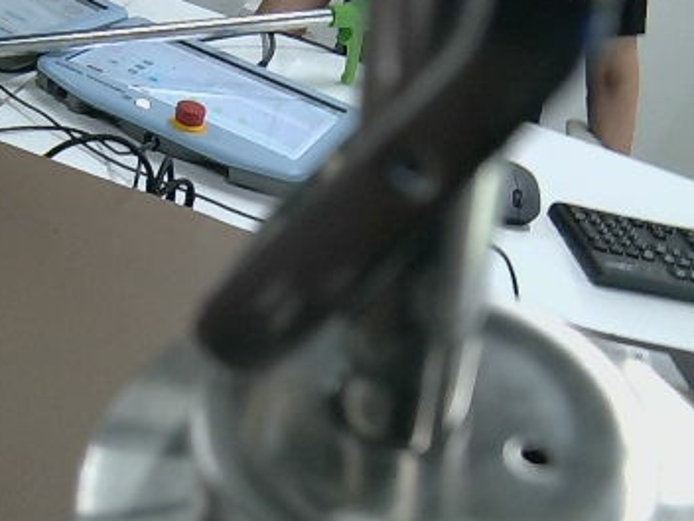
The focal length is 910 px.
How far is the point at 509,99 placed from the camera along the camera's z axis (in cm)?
9.8

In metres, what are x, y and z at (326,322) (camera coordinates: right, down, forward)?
(-0.003, 0.008, 0.114)

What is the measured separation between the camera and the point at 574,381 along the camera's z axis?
13.8 cm

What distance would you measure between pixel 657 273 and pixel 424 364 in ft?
2.929

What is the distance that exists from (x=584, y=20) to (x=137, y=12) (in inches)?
44.20

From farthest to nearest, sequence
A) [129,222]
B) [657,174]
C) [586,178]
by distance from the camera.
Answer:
[657,174] > [586,178] > [129,222]

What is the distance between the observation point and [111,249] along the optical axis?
53.9cm

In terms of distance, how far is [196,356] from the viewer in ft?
0.478

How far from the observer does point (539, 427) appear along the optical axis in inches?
5.15

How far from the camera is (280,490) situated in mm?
119

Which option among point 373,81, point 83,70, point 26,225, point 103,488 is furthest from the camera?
point 83,70

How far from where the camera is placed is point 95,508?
4.99 inches

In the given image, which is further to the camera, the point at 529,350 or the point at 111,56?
the point at 111,56

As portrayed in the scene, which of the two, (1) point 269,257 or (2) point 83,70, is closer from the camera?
(1) point 269,257

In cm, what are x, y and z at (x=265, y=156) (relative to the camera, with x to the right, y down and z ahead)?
(-7.7, -9.7, 86.0)

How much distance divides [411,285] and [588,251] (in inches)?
34.41

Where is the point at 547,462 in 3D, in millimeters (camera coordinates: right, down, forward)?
(27, 28, 126)

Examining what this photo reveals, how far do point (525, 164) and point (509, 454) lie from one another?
103.8cm

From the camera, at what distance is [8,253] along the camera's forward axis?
0.503 m

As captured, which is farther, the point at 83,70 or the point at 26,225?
the point at 83,70

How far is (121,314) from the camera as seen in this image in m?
0.492

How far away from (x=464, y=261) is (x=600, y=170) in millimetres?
1132

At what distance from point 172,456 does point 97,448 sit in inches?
0.48
